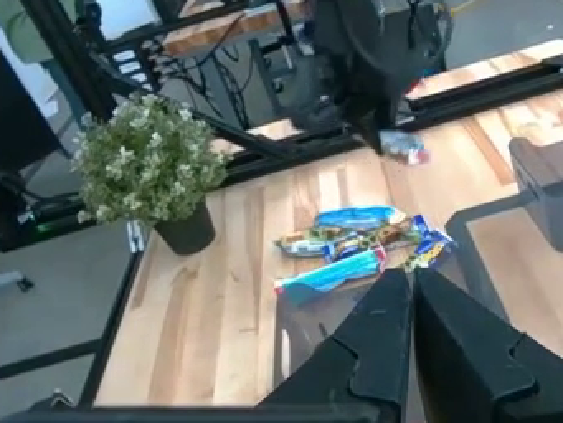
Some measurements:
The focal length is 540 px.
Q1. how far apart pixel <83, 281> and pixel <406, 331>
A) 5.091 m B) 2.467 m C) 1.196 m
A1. B)

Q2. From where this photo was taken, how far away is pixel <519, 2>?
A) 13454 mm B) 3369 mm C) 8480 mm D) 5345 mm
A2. B)

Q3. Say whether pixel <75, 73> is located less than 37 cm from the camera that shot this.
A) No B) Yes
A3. A)

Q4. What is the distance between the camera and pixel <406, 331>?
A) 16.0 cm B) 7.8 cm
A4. B)

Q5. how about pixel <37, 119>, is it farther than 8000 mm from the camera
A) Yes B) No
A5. B)

